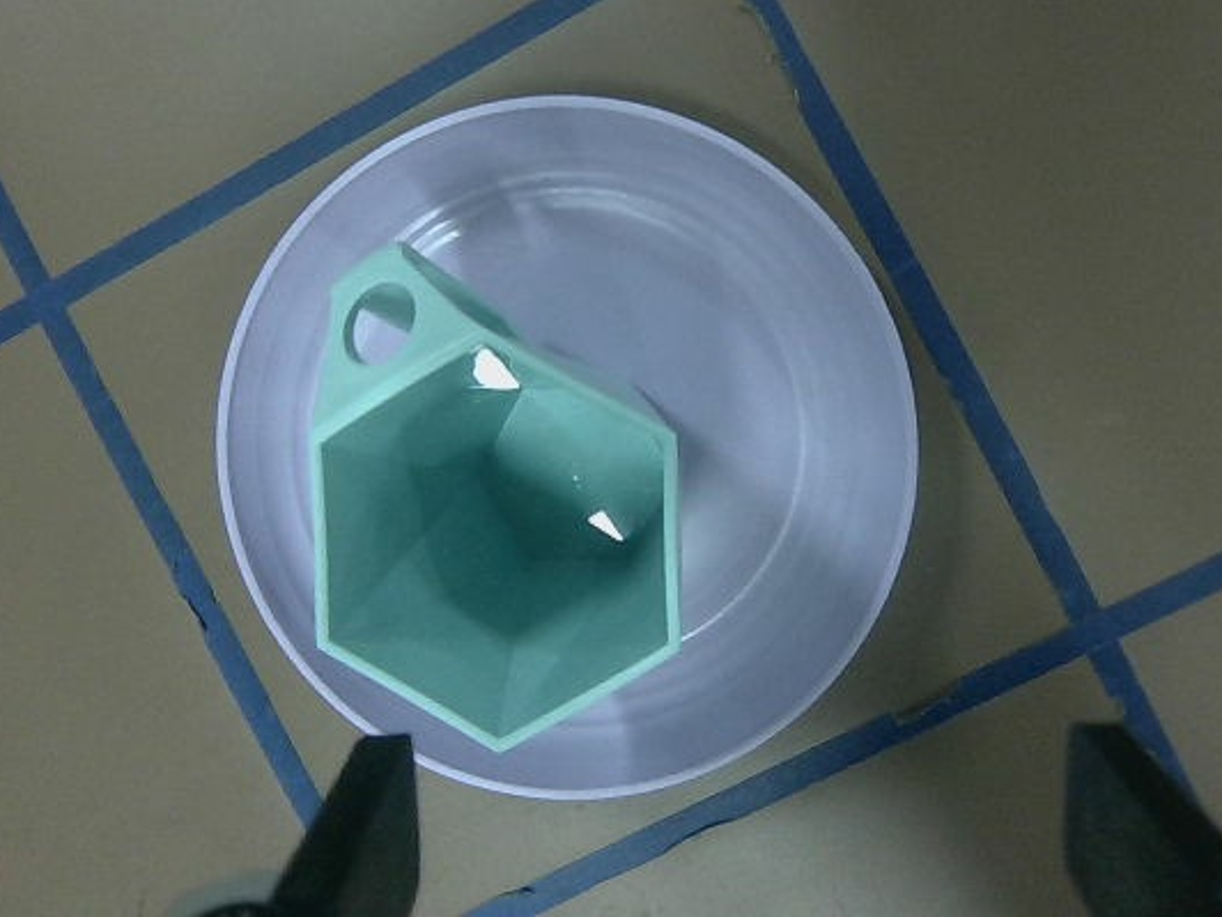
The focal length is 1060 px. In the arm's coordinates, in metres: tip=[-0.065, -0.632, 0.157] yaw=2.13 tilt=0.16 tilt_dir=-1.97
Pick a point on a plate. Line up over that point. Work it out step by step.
Plate: at (642, 249)
Where the gripper would land: (746, 572)
Gap right in the image ≈ -0.029 m
Gap up in the image ≈ 0.096 m
Image right, in the arm's axes = (cos(yaw), sin(yaw)) = (cos(2.13), sin(2.13)) = (-0.531, 0.848)
Image up, in the arm's axes = (-sin(yaw), cos(yaw)) = (-0.848, -0.531)
Move = gap right × image right + gap up × image up = -0.029 × (-0.531, 0.848) + 0.096 × (-0.848, -0.531) = (-0.066, -0.076) m
New position = tip + move = (-0.065, -0.632) + (-0.066, -0.076) = (-0.131, -0.708) m
Distance to move = √((-0.066)² + (-0.076)²) = 0.101 m
Lined up before moving (within 0.02 m)? 0.101 ≥ 0.02, so no
